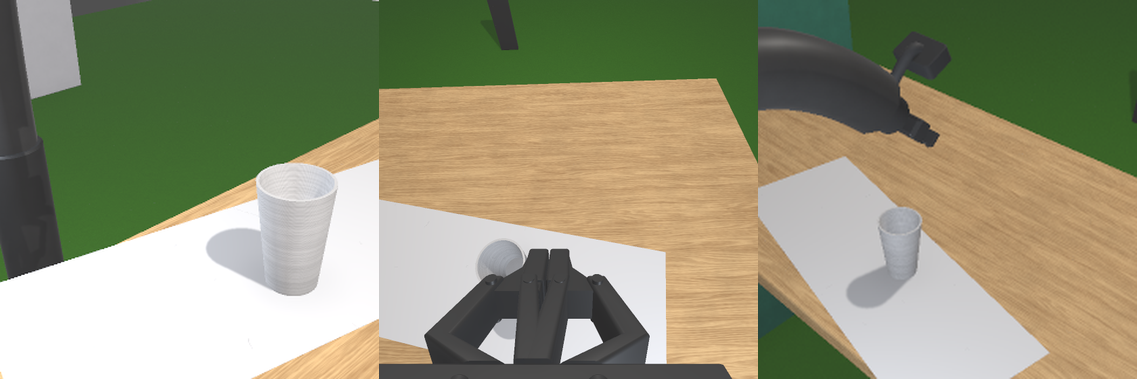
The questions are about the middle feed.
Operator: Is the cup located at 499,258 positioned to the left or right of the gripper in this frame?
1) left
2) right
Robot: 1)
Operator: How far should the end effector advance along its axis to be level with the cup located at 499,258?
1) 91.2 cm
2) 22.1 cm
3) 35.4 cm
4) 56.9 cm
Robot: 2)
